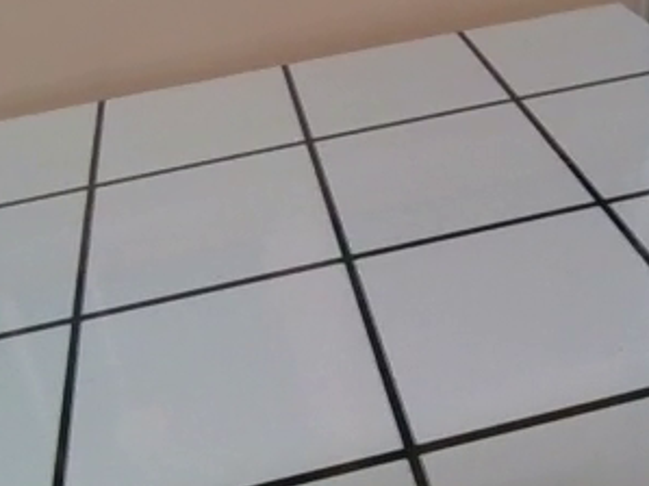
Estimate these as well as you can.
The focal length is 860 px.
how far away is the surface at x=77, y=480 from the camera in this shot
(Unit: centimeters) 25.0 cm, roughly.
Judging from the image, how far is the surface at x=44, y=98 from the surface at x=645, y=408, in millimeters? Around 370 mm, point to point.
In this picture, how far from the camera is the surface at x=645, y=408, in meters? It's roughly 0.236 m from the lens.
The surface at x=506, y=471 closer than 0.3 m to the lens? yes
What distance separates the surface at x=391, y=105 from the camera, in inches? It's roughly 16.7 in from the lens.
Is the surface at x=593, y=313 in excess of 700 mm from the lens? no
